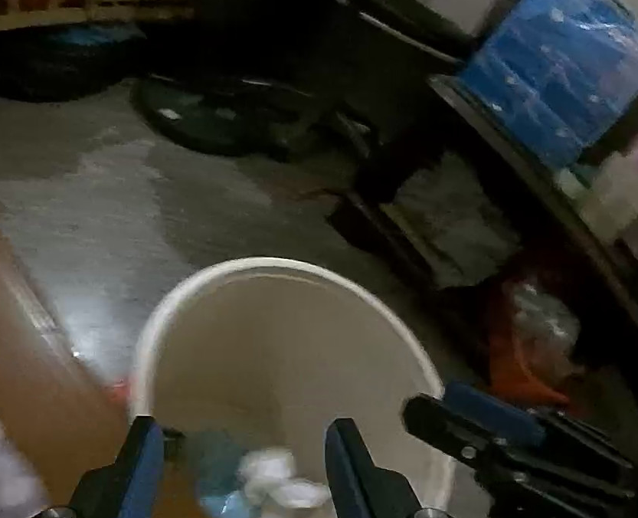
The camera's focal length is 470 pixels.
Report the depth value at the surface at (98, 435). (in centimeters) 16
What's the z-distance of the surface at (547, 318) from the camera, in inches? 37
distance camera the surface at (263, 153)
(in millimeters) 1159
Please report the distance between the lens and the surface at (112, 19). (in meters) 0.89
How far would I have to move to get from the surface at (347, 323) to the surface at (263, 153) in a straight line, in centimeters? 81
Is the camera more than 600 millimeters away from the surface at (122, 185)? Yes.
